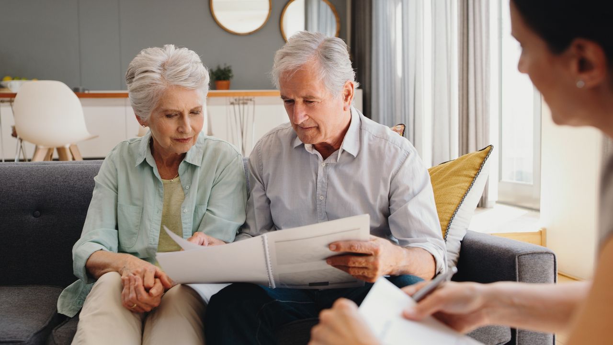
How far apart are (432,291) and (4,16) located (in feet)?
21.6

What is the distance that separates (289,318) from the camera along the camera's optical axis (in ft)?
4.36

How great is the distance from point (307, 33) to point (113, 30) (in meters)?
5.25

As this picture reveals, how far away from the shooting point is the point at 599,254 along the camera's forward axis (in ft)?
1.64

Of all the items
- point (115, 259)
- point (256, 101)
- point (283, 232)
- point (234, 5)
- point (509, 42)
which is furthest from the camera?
point (234, 5)

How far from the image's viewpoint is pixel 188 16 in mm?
6273

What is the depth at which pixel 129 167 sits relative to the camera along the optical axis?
161 centimetres

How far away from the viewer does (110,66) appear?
6.08 m

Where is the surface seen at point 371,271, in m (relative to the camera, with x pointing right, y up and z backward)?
(0.15, -0.22, -1.17)

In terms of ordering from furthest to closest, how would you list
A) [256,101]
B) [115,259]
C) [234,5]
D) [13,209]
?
[234,5] > [256,101] > [13,209] > [115,259]

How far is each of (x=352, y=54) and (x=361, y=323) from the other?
607cm

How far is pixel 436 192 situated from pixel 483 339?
511 mm

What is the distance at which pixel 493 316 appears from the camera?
2.46ft

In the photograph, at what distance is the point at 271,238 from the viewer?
1.10 metres

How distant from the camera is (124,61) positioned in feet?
20.1

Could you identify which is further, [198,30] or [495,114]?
[198,30]

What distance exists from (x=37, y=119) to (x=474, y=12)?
10.7ft

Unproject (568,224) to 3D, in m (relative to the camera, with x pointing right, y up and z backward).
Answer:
(1.37, -0.27, -2.70)

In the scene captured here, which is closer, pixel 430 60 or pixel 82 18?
pixel 430 60

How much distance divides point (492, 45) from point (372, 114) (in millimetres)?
2136

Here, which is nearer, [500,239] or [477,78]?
[500,239]

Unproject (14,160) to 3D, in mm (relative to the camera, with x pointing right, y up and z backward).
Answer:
(-2895, 121, -5113)

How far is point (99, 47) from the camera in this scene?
6.05 meters
